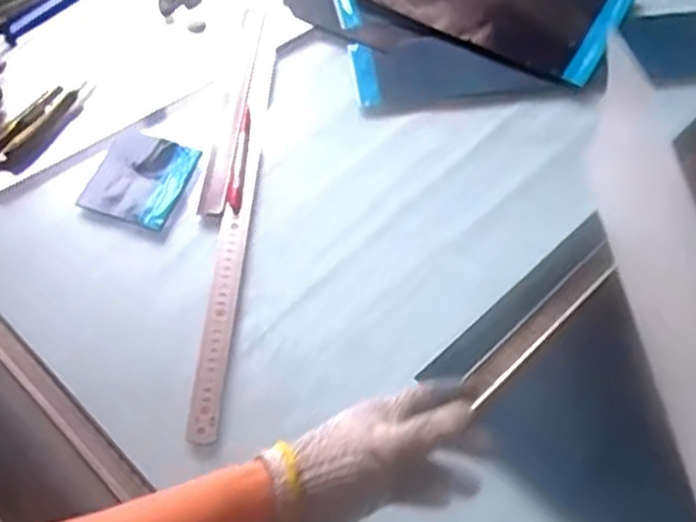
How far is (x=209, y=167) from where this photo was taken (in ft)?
2.616

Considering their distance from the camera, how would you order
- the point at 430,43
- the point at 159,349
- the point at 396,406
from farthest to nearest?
the point at 430,43
the point at 159,349
the point at 396,406

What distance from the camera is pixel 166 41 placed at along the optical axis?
3.005 ft

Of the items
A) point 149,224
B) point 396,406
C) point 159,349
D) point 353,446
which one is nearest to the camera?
point 353,446

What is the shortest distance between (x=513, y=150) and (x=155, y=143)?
389mm

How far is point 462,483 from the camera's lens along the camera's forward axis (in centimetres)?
48.0

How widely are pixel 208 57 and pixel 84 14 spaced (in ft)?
0.535

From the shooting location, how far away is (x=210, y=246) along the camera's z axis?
0.741m

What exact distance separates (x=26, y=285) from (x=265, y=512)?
44.6 cm

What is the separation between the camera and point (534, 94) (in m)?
0.886

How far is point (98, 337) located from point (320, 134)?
0.324m

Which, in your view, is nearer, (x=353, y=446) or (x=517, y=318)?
(x=353, y=446)

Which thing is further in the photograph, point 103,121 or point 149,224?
point 103,121

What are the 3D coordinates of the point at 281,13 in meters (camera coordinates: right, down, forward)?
(-0.084, -0.294, 0.946)

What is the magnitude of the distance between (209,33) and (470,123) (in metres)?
0.344

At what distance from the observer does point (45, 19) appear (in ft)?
3.015

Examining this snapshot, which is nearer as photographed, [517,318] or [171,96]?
[517,318]

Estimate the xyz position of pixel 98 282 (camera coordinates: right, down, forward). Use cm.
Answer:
(-24.7, 2.3, 72.1)

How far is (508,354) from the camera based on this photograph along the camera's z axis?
669 mm

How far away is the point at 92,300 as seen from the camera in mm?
712

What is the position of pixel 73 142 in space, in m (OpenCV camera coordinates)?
(-0.303, -0.126, 0.823)

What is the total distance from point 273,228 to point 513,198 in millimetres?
254

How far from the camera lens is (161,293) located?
0.714m
